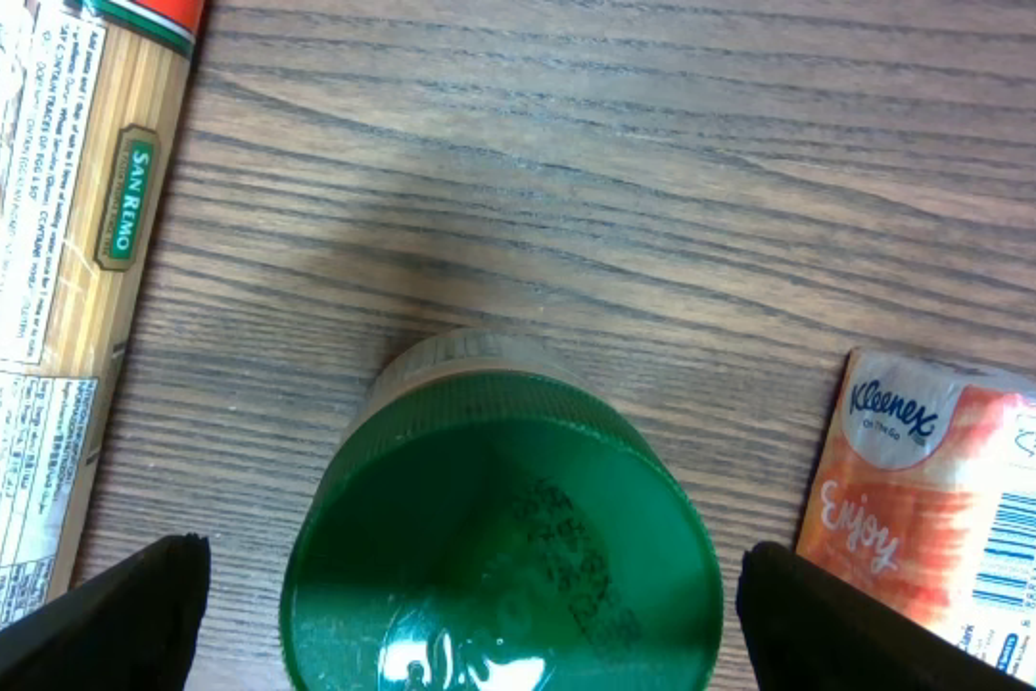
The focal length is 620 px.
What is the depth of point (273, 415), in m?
0.17
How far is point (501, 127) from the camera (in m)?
0.16
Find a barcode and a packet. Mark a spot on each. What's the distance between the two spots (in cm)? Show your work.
Barcode: at (1015, 548), depth: about 12.5 cm
Packet: at (952, 507), depth: about 12.9 cm
Offset across the image: about 1.2 cm
Depth offset = 12.9 - 12.5 = 0.4 cm
Total distance = sqrt(offset across the image^2 + depth offset^2) = sqrt(1.2^2 + 0.4^2) = 1.3 cm
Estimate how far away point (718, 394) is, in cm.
17.3
